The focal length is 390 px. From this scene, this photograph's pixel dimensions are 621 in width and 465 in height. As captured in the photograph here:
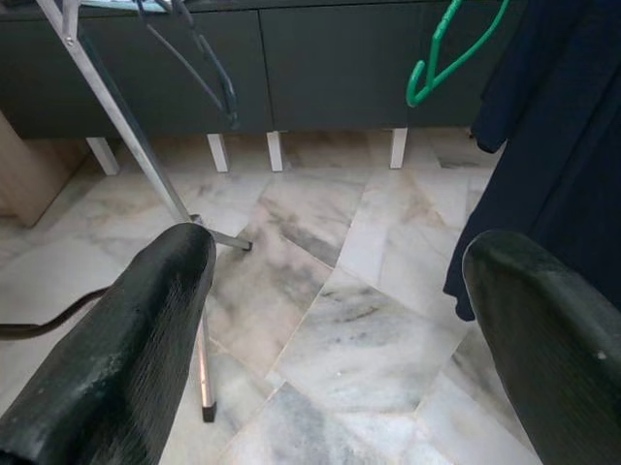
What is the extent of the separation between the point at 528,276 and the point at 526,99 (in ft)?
1.699

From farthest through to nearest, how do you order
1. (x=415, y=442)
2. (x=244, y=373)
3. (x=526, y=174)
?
(x=244, y=373), (x=415, y=442), (x=526, y=174)

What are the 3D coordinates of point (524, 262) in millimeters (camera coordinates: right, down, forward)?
(42, 6, 79)

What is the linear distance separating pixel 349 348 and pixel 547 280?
803mm

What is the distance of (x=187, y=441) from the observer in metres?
0.721

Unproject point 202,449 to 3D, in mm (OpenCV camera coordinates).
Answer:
(-209, 396, 711)

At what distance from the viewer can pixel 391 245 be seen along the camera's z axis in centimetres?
102.7

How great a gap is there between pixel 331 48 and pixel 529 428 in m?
0.932

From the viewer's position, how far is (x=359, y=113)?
3.285 ft

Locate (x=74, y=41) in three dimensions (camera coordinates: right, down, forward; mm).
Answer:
(-259, -208, 410)

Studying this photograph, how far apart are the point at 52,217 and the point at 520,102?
1228 millimetres

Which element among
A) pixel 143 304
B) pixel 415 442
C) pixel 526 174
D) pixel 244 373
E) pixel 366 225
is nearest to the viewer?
pixel 143 304

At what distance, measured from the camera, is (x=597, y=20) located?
15.86 inches

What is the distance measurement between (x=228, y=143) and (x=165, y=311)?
1368mm

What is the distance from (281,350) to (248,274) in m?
0.225

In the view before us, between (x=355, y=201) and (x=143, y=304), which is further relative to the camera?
(x=355, y=201)

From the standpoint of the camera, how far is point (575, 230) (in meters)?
0.532

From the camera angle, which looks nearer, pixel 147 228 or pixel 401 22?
pixel 401 22

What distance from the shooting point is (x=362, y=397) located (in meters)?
0.766

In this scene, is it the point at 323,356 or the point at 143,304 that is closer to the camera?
the point at 143,304

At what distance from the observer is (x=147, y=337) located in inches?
2.43

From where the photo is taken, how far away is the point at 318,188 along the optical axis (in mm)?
1188

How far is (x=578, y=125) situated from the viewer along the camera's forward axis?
454 mm
